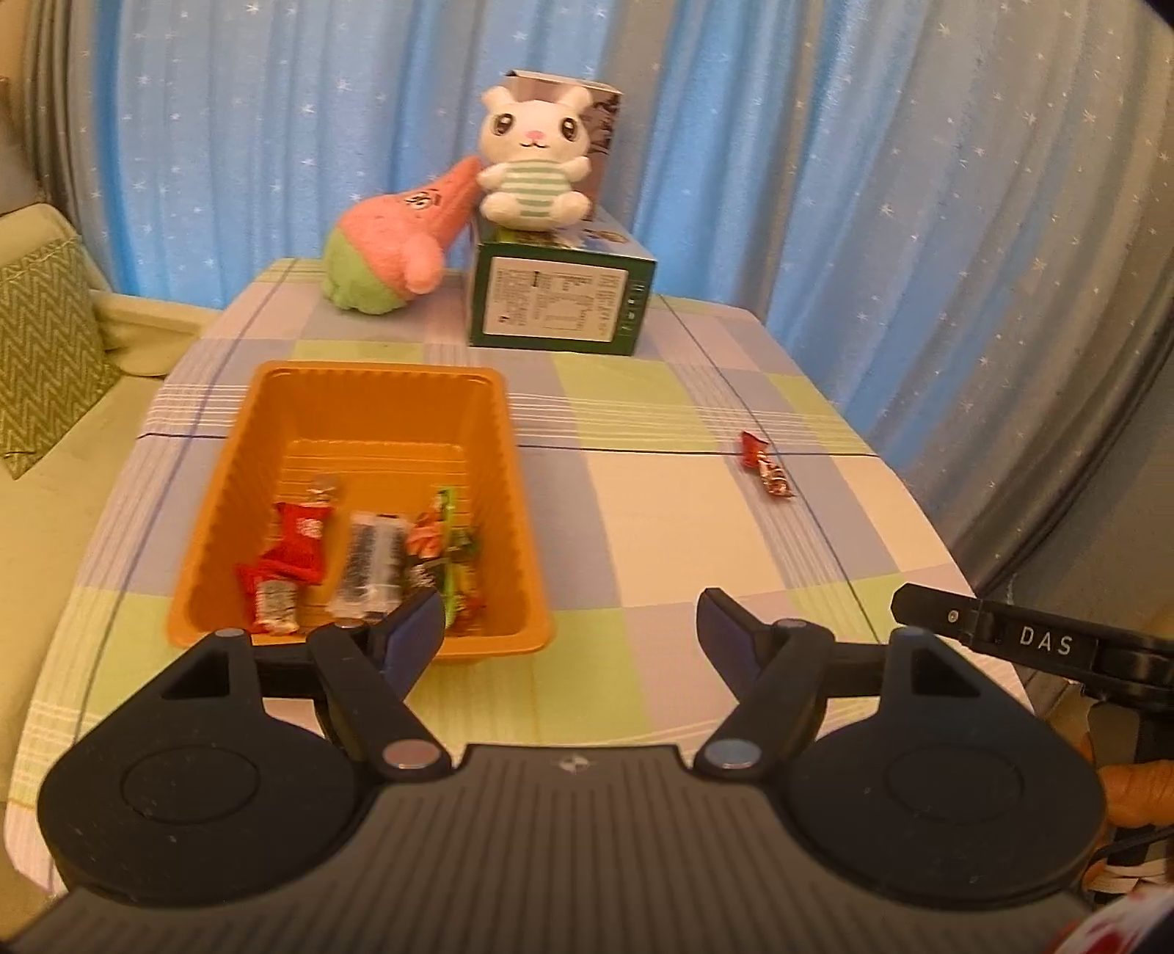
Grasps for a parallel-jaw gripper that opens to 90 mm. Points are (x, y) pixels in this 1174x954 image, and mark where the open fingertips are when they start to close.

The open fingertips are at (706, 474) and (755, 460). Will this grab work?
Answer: No

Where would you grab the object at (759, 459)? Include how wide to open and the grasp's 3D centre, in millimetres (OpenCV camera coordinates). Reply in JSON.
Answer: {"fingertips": [[729, 465], [786, 470]], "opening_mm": 70, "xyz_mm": [190, 4, 536]}

